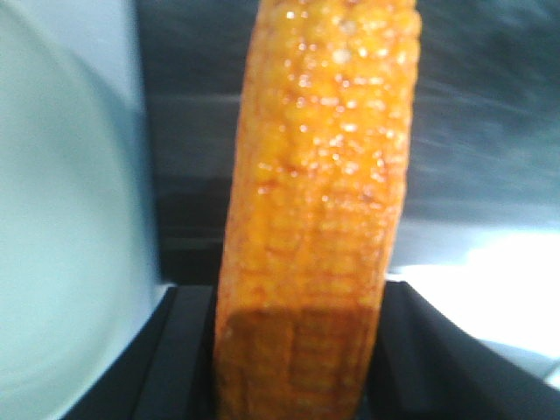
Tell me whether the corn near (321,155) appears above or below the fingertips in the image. above
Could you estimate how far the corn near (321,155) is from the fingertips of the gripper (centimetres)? 6.0 centimetres
